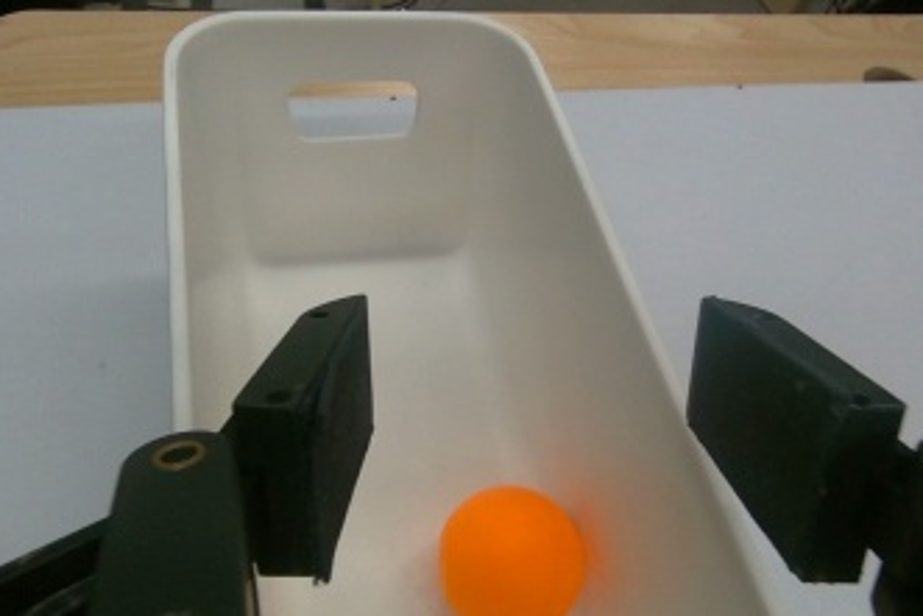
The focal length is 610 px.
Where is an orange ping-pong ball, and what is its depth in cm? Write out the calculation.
Pixel: (508, 547)
Edges: (441, 563), (584, 563)
Span in the image = 584 − 441 = 143 px
Physical span ≈ 4.1 cm
Distance from the camera = focal length × physical span / span in the image = 610 × 4.1 / 143 = 17.5 cm
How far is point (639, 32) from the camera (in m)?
0.404
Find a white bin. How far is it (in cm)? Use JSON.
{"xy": [439, 218], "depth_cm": 23.7}
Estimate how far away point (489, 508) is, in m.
0.175
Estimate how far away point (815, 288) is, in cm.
27.8
